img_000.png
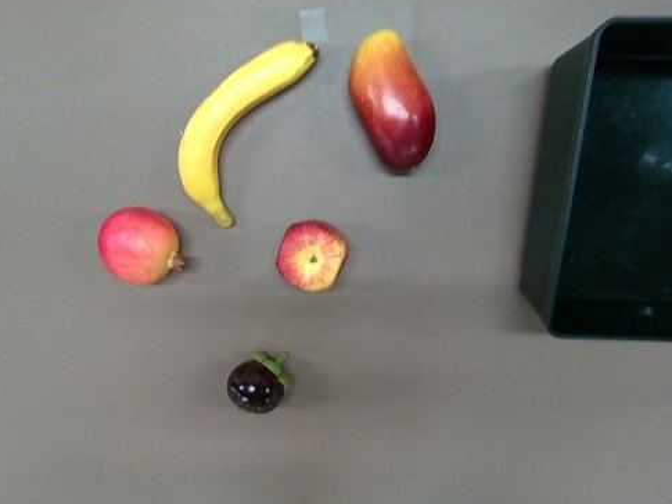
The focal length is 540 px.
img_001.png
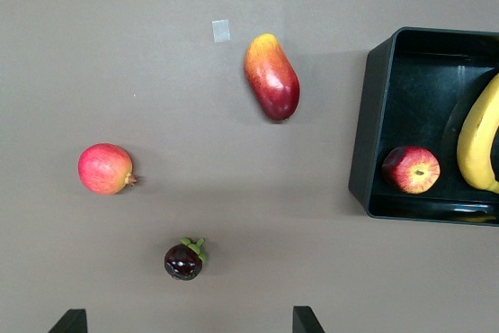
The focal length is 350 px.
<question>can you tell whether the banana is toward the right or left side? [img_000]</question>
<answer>left</answer>
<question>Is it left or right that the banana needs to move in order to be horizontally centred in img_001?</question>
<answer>left</answer>
